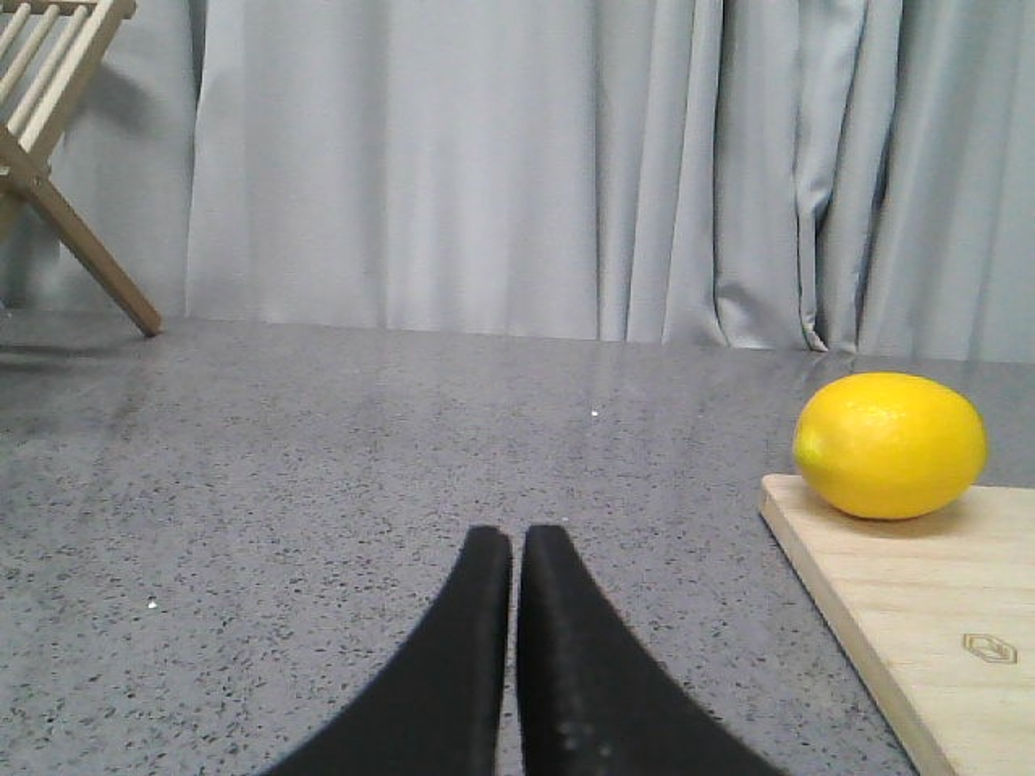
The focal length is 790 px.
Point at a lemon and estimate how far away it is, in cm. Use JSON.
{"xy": [888, 445], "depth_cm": 33.3}
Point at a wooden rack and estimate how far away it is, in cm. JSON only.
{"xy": [75, 230], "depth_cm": 54.9}
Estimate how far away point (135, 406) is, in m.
0.512
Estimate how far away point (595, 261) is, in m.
0.727
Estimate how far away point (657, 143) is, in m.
0.679
